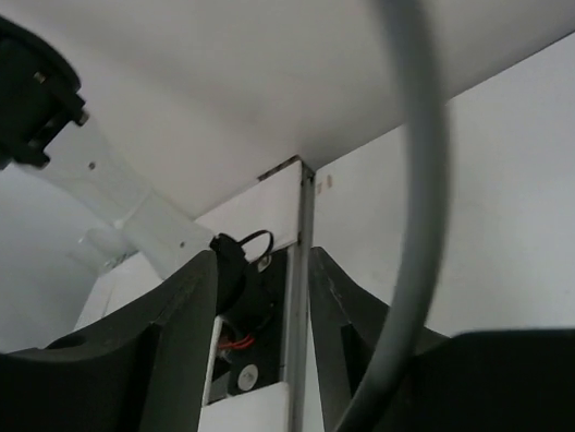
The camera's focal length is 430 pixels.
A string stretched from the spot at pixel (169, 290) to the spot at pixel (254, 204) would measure 25.7 in.
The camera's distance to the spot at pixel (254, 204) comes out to 29.8 in.
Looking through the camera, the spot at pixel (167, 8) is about 23.2 in away.
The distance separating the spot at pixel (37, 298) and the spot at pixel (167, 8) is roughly 37.2 in.
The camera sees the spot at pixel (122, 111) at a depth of 27.9 in.
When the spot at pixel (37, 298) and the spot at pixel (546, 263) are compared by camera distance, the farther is the spot at pixel (37, 298).
